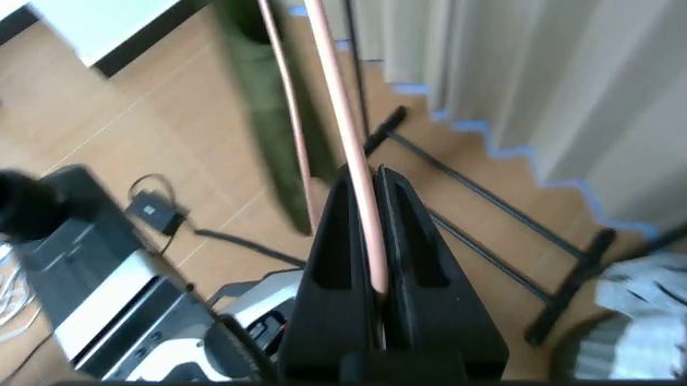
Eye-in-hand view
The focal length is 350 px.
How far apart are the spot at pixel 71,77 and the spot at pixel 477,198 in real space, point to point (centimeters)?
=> ~182.1 centimeters
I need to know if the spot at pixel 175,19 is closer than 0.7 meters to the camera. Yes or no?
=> No
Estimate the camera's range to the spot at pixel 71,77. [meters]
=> ~1.614 meters
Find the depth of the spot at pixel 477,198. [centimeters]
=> ~105.6 centimeters
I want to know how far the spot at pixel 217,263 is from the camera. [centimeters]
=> ~114.9 centimeters
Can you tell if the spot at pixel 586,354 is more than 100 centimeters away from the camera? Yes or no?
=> No
